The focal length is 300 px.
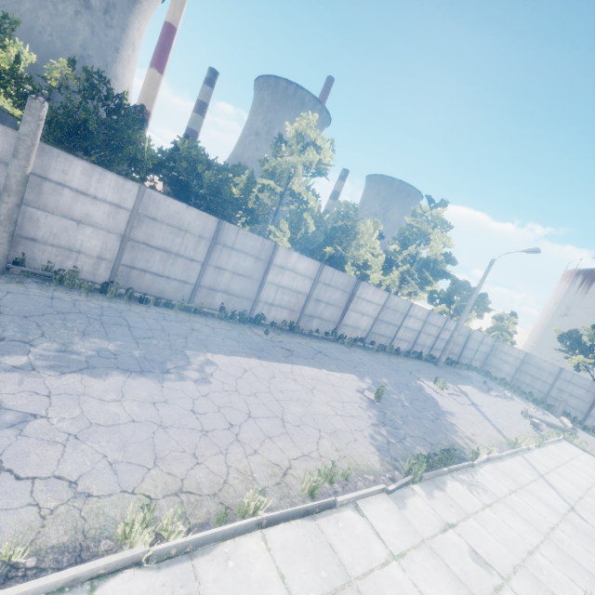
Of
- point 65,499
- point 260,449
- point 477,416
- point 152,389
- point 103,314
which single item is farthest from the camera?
point 477,416

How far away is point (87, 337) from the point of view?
6949mm

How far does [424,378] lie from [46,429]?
55.5 ft

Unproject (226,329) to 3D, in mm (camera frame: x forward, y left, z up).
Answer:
(11375, 2719, -1226)

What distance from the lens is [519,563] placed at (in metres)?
5.62

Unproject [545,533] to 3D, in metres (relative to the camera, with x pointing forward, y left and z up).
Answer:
(7.04, -5.86, -5.58)

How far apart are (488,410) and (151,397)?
17.5 meters

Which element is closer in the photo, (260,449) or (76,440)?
(76,440)

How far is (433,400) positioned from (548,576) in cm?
832

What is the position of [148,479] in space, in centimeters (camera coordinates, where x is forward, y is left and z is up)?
(419, 210, -256)

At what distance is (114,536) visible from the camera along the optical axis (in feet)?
10.5

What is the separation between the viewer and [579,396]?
26016mm

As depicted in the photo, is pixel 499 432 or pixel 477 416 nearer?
pixel 499 432

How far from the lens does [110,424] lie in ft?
15.8

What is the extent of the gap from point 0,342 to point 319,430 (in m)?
6.77

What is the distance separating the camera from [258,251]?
13.3m

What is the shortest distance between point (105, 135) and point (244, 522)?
17.1 m

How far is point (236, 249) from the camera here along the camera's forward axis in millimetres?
12703

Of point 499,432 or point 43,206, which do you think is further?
point 499,432

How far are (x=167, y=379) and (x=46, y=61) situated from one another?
2888 inches

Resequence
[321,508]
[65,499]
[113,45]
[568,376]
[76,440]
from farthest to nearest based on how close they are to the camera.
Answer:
[113,45]
[568,376]
[321,508]
[76,440]
[65,499]

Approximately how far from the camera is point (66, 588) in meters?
2.79

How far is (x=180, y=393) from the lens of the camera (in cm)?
638
